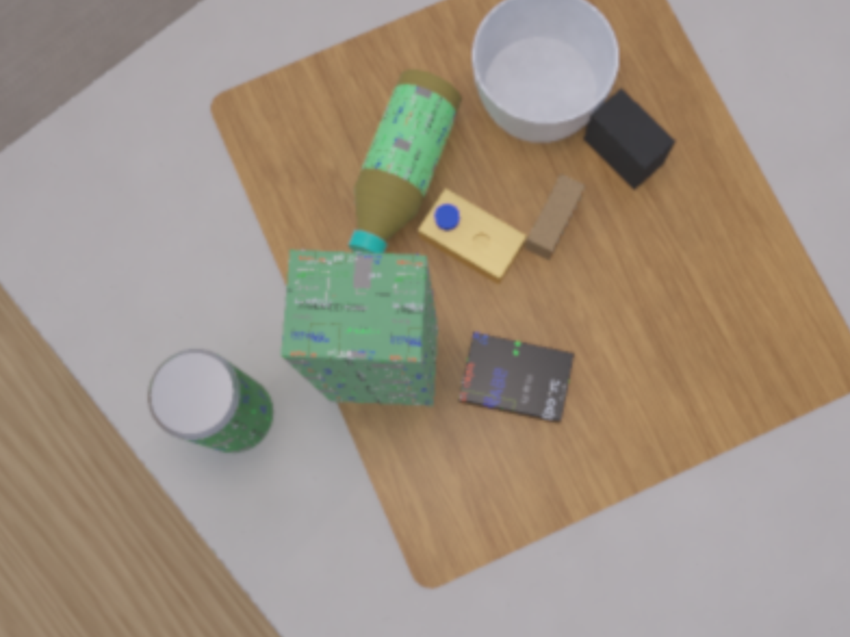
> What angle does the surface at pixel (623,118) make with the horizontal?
0 degrees
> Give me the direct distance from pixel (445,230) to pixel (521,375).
14 centimeters
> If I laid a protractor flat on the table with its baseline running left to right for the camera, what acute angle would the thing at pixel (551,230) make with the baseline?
63 degrees
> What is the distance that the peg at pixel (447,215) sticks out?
1 centimeter
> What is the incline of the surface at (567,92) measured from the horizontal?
0 degrees
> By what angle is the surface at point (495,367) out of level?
0 degrees
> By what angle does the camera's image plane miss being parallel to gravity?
76 degrees
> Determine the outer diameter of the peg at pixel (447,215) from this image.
2 centimeters
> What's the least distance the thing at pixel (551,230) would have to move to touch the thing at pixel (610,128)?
4 centimeters
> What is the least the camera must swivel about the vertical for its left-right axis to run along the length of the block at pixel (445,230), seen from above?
32 degrees
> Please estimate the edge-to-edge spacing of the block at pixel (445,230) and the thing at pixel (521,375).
5 centimeters
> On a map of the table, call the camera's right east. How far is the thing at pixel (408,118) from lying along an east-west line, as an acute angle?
69 degrees
